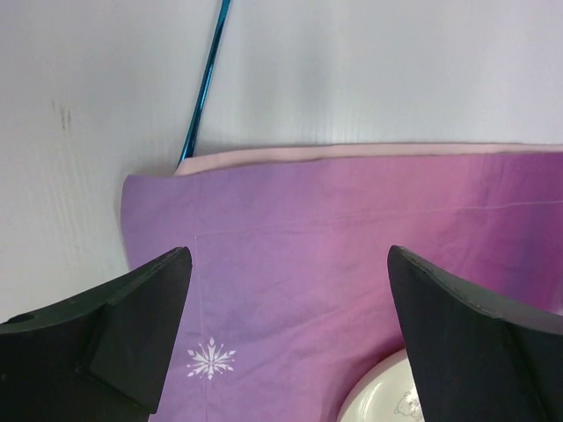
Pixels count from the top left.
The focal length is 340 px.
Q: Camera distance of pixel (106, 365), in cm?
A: 8.3 cm
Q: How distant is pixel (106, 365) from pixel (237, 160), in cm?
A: 17.5 cm
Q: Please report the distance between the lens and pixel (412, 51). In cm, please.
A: 24.6 cm
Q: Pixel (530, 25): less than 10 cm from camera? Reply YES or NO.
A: NO
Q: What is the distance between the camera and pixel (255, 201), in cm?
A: 25.4 cm
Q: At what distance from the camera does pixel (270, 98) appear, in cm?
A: 23.5 cm
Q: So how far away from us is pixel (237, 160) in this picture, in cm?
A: 24.2 cm
